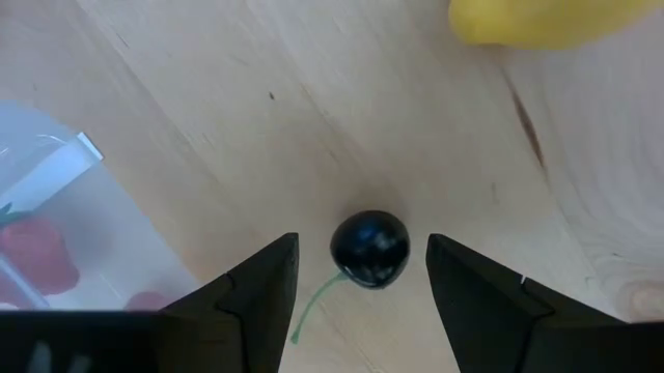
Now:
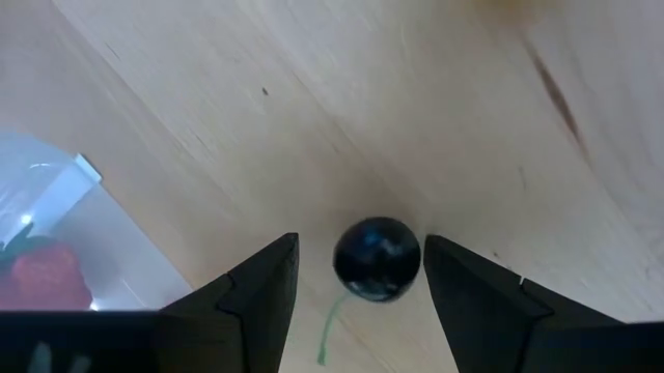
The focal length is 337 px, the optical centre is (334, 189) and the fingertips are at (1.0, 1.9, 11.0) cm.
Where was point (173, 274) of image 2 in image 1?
[170, 256]
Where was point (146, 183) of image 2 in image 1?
[148, 168]
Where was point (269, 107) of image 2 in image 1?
[273, 110]
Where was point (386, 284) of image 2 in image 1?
[376, 273]
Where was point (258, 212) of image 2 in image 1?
[252, 204]
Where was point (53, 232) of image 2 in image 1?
[41, 209]
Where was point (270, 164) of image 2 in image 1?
[268, 161]
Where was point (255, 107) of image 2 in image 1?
[260, 109]
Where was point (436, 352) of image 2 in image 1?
[407, 340]
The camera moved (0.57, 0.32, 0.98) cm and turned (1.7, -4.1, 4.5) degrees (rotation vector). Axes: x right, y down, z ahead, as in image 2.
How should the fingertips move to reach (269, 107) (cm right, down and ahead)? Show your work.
Match in image 1: (273, 110)
Lens distortion: small
Without the rotation = (273, 110) rotated by (-1.7, 4.1, -4.5) degrees = (292, 125)
Parallax in x = 292 - 269 = 23 px
Pixels from centre = 292 - 334 = -42 px
Depth = (focal length · move right - pixels from centre · move ahead) / parallax = (337 · 0.57 - (-42) · 0.98) / 23 = (192.09 - (-41.16)) / 23 = 233.25 / 23 = 10.1 cm
Right of the camera = (x - centre x) · depth / focal length = (269 - 334) · 10.1 / 337 = -1.9 cm
Down from the camera = (y - centre y) · depth / focal length = (107 - 189) · 10.1 / 337 = -2.5 cm
Offset = (right, down, depth) - fingertips = (-1.9, -2.5, 10.1) - (1.0, 1.9, 11.0) = (-2.9, -4.4, -0.9) cm
Between the fingers? no
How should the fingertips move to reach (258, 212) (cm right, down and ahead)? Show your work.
Match in image 1: (252, 204)
Lens distortion: small
Without the rotation = (252, 204) rotated by (-1.7, 4.1, -4.5) degrees = (279, 219)
Parallax in x = 279 - 258 = 21 px
Pixels from centre = 279 - 334 = -55 px
Depth = (focal length · move right - pixels from centre · move ahead) / parallax = (337 · 0.57 - (-55) · 0.98) / 21 = (192.09 - (-53.9)) / 21 = 245.99 / 21 = 11.7 cm
Right of the camera = (x - centre x) · depth / focal length = (258 - 334) · 11.7 / 337 = -2.6 cm
Down from the camera = (y - centre y) · depth / focal length = (212 - 189) · 11.7 / 337 = 0.8 cm
Offset = (right, down, depth) - fingertips = (-2.6, 0.8, 11.7) - (1.0, 1.9, 11.0) = (-3.6, -1.1, 0.7) cm
Between the fingers? maybe
